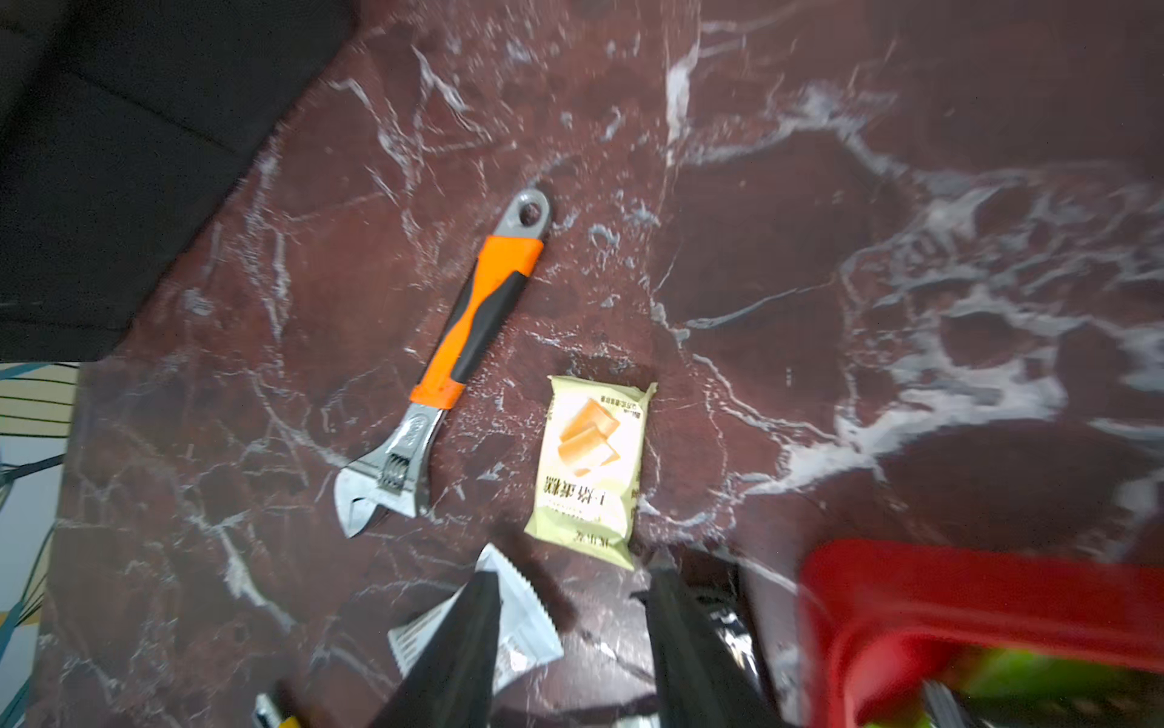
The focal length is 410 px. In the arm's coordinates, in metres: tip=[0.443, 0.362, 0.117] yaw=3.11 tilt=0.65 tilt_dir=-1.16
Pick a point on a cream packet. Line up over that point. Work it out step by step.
Cream packet: pixel (596, 423)
Where the gripper would land: (636, 505)
Gap right in the picture ≈ -0.017 m
Gap up in the picture ≈ 0.033 m
Picture right, in the arm's axes = (cos(yaw), sin(yaw)) = (cos(3.11), sin(3.11)) = (-1.000, 0.032)
Picture up, in the arm's axes = (-sin(yaw), cos(yaw)) = (-0.032, -1.000)
Move = gap right × picture right + gap up × picture up = -0.017 × (-1.000, 0.032) + 0.033 × (-0.032, -1.000) = (0.016, -0.034) m
Goal = tip + move = (0.443, 0.362) + (0.016, -0.034) = (0.459, 0.328) m
Length of the move = √(0.016² + (-0.034)²) = 0.038 m
Lined up before the move (within 0.02 m)? 0.038 ≥ 0.02, so no
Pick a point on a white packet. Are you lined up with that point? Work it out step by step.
White packet: pixel (527, 635)
Where the gripper would land: (636, 505)
Gap right in the picture ≈ -0.052 m
Gap up in the picture ≈ -0.059 m
Picture right, in the arm's axes = (cos(yaw), sin(yaw)) = (cos(3.11), sin(3.11)) = (-1.000, 0.032)
Picture up, in the arm's axes = (-sin(yaw), cos(yaw)) = (-0.032, -1.000)
Move = gap right × picture right + gap up × picture up = -0.052 × (-1.000, 0.032) + (-0.059) × (-0.032, -1.000) = (0.054, 0.057) m
Goal = tip + move = (0.443, 0.362) + (0.054, 0.057) = (0.497, 0.419) m
Length of the move = √(0.054² + 0.057²) = 0.079 m
Lined up (within 0.02 m)? 0.079 ≥ 0.02, so no
